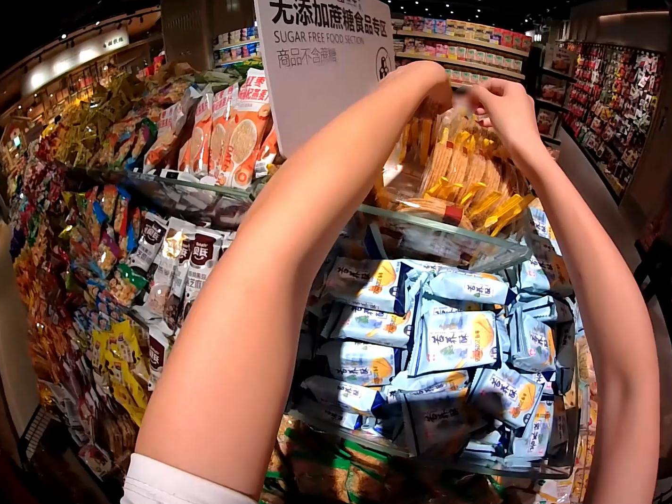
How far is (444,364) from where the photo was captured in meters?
0.217

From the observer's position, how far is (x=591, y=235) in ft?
0.522

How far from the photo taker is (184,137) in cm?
41.0

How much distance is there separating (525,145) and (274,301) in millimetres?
239

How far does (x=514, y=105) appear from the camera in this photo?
0.214 m

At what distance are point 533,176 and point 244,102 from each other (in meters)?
0.326

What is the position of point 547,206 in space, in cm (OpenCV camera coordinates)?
(18.1, -4.0, 19.9)

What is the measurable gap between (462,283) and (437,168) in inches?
4.65

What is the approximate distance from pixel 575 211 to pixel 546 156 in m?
0.057

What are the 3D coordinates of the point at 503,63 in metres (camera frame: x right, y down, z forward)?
(1.358, -1.603, 1.737)

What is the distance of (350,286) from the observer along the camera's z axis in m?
0.253

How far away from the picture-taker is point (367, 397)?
244 mm

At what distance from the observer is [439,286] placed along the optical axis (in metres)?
0.236

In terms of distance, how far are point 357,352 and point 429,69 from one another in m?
0.283

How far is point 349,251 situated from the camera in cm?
29.8

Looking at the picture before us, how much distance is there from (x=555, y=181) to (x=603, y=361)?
156mm

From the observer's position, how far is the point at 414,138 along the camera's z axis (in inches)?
14.35

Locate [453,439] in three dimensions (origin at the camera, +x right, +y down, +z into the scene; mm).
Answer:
(107, 181, 217)
